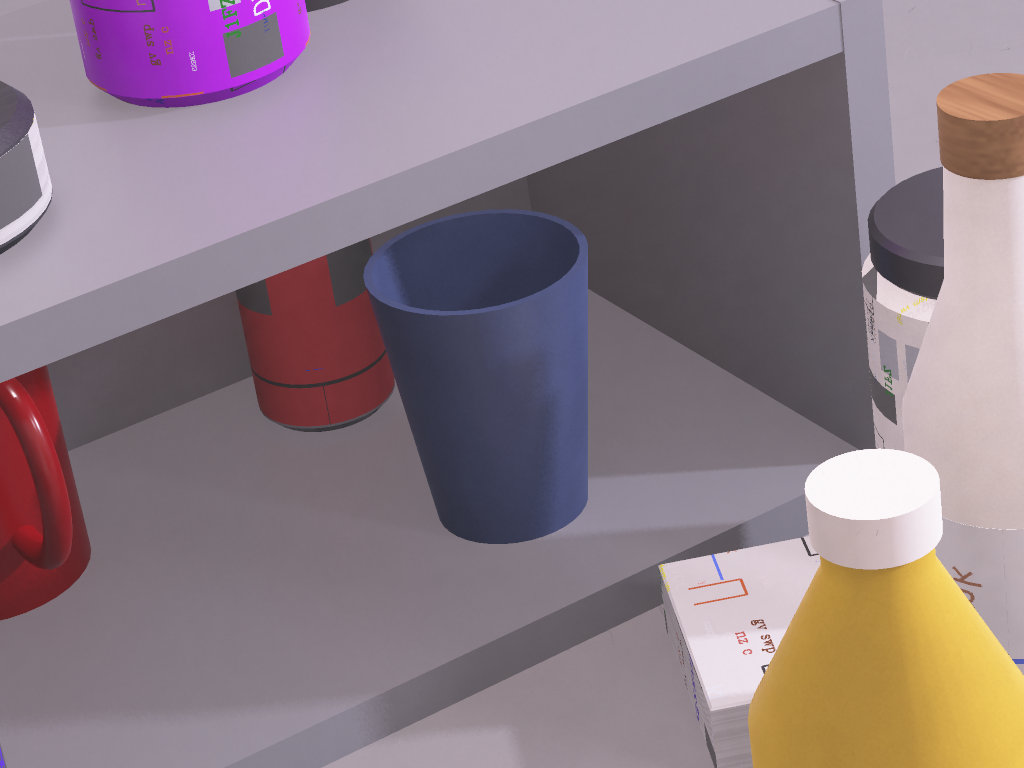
<question>From where this photo was taken, how far away is the cup at <491, 366>, in centimetres? Digits only.</question>
<answer>94.2</answer>
<question>Between pixel <651, 12> and pixel <388, 380>, what's closest to the camera?</question>
<answer>pixel <651, 12></answer>
<question>Tell me the distance from the camera to pixel <595, 328>. Report lengths in centimetres. Digits only.</question>
<answer>111.5</answer>
